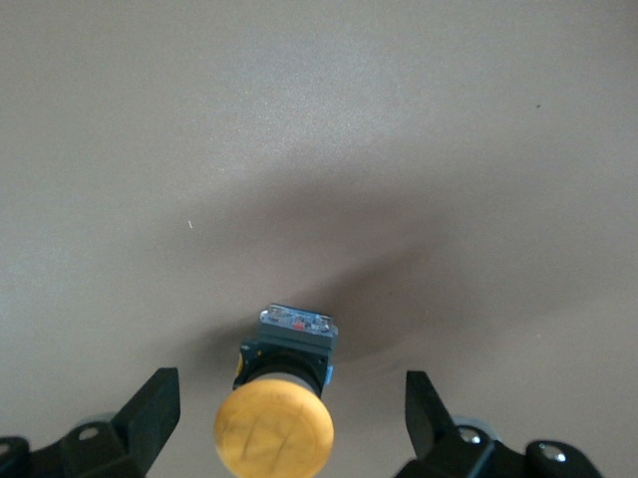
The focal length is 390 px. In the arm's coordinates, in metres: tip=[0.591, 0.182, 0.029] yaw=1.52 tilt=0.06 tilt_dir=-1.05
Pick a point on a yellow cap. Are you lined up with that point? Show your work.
Yellow cap: pixel (273, 425)
Where the gripper would land: (296, 380)
Gap right in the image ≈ -0.002 m
Gap up in the image ≈ 0.009 m (as if seen from straight overhead; perspective puts the point's pixel below the landing spot)
Image right, in the arm's axes = (cos(yaw), sin(yaw)) = (cos(1.52), sin(1.52)) = (0.051, 0.999)
Image up, in the arm's axes = (-sin(yaw), cos(yaw)) = (-0.999, 0.051)
Move = gap right × image right + gap up × image up = -0.002 × (0.051, 0.999) + 0.009 × (-0.999, 0.051) = (-0.009, -0.002) m
Goal = tip + move = (0.591, 0.182) + (-0.009, -0.002) = (0.582, 0.180) m
Length of the move = √((-0.009)² + (-0.002)²) = 0.009 m
Lined up (within 0.02 m)? 0.009 < 0.02, so yes
